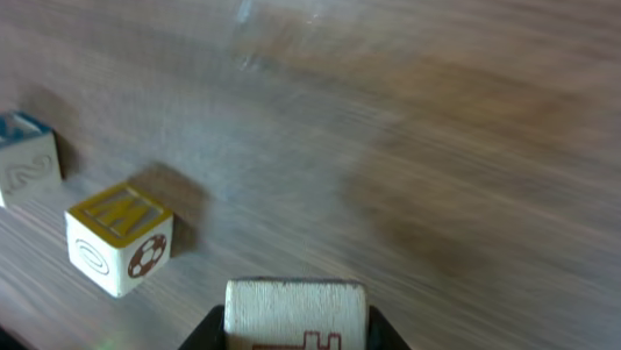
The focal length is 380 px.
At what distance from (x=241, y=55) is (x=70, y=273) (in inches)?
8.15

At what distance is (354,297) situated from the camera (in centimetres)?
7.6

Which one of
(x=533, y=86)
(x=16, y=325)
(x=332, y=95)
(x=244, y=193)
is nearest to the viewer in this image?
(x=533, y=86)

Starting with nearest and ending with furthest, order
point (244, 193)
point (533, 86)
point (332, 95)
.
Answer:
point (533, 86)
point (332, 95)
point (244, 193)

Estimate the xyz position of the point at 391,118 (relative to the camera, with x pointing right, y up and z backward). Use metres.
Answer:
(0.021, 0.015, -0.100)

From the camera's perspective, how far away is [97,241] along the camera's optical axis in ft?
0.455

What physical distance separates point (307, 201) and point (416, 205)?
0.116 ft

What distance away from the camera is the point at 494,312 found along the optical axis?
0.109 metres

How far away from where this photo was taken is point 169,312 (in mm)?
196

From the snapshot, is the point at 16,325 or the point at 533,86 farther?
the point at 16,325

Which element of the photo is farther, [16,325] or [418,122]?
[16,325]

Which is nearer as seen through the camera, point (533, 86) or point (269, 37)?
point (533, 86)

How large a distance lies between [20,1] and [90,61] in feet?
0.136

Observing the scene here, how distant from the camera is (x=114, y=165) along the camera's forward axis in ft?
0.540

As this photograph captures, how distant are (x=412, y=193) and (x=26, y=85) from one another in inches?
7.09

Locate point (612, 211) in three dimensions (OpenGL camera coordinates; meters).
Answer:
(0.068, -0.008, -0.086)

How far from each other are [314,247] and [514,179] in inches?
2.59

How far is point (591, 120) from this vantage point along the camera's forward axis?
0.081 m

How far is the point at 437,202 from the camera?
0.340 ft

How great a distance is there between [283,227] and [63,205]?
0.144m

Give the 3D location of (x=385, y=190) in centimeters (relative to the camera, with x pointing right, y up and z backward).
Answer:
(2.2, -0.4, -10.9)

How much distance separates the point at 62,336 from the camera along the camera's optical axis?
0.293m

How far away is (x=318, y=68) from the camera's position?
0.104 metres
